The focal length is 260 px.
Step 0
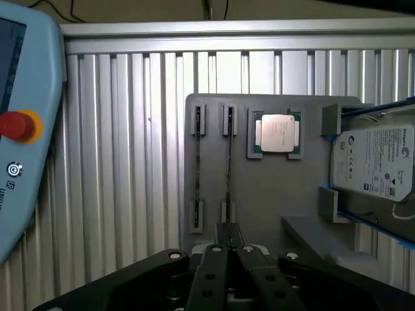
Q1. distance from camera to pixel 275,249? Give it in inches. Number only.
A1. 12.1

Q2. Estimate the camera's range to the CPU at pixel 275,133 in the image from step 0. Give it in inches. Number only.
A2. 11.3

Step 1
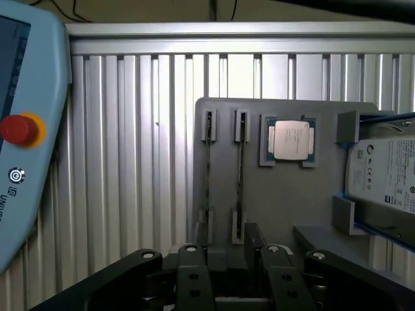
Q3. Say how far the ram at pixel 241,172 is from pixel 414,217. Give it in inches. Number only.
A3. 6.1

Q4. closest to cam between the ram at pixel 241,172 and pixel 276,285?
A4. pixel 276,285

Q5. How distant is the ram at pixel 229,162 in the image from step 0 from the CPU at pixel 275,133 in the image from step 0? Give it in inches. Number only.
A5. 2.4

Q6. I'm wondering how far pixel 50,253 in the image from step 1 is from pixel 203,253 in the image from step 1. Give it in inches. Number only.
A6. 11.2

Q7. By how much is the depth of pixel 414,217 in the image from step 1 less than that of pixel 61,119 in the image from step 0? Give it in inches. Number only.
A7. 4.8

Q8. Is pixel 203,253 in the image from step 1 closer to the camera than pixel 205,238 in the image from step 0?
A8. Yes.

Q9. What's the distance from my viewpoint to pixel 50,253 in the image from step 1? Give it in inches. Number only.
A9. 12.1

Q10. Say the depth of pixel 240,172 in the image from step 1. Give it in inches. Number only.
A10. 11.3

